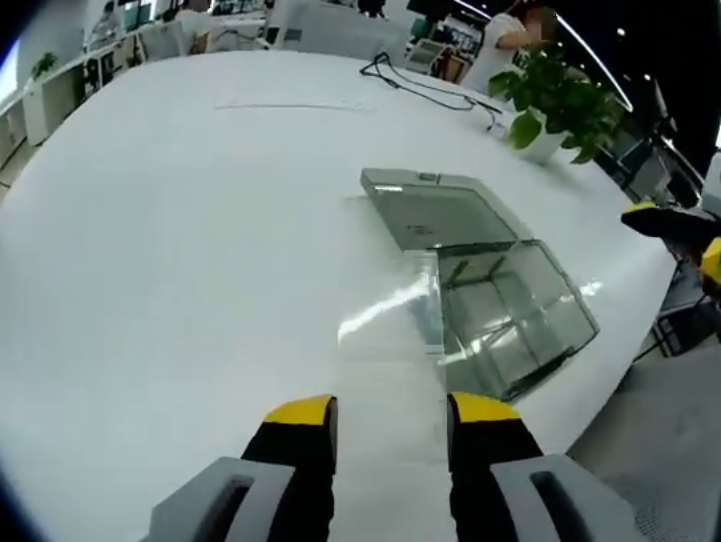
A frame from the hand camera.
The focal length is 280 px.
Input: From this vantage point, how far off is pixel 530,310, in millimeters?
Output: 245 millimeters.
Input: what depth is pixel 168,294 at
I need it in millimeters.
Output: 171 millimeters.
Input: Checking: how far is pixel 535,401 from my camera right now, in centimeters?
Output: 18.4 centimeters.
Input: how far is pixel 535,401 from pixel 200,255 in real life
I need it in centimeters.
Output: 30.0 centimeters.
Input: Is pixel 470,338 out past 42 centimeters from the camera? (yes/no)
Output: No.
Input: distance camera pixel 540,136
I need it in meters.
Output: 0.510 meters.
